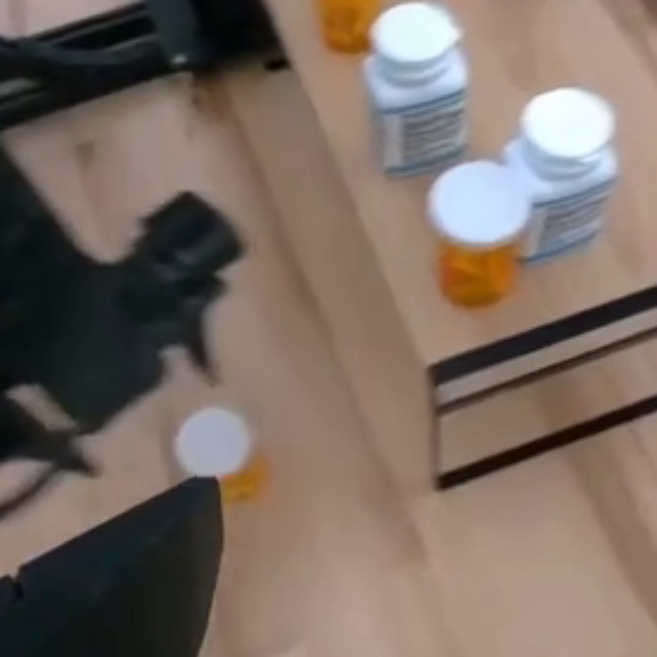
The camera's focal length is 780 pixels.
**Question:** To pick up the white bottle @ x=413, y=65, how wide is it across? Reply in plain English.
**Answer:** That'd be about 4.8 cm.

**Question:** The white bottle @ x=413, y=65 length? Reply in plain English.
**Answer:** 8.6 cm, roughly.

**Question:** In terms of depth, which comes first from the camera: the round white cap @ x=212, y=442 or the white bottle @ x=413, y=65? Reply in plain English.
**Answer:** The white bottle, by the look of it.

